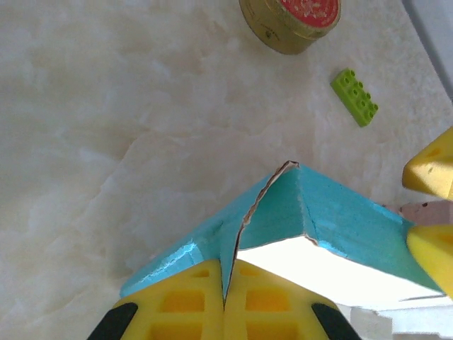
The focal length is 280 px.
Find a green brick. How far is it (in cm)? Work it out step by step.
Position in the image: (354, 97)
Edges: (338, 73), (371, 119)
Apparent span = √((371 − 338)² + (119 − 73)²) = 57 px
Actual span ≈ 6.3 cm
Depth = focal length × actual span / apparent span = 280 × 6.3 / 57 = 30.9 cm
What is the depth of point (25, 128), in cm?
16.6
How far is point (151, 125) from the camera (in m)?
0.204
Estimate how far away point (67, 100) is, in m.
0.180
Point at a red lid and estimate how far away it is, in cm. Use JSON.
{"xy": [290, 18], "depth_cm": 24.1}
